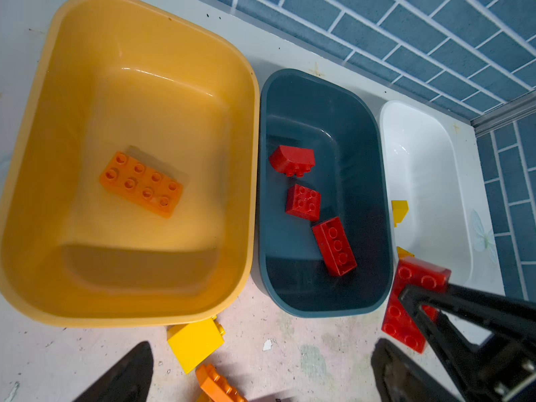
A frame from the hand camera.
Gripper shoves the orange block @ (128,179) sideways, camera view: which way does it go, left or right? Format: JSON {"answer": "left"}
When the yellow tub @ (144,85) is dragged toward the photo's centre, which side of it leads, right or left? Format: JSON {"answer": "right"}
Sweeping sideways from the photo's centre, which direction gets you to the edge without ever passing the yellow tub @ (144,85), right or left? Format: JSON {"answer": "right"}
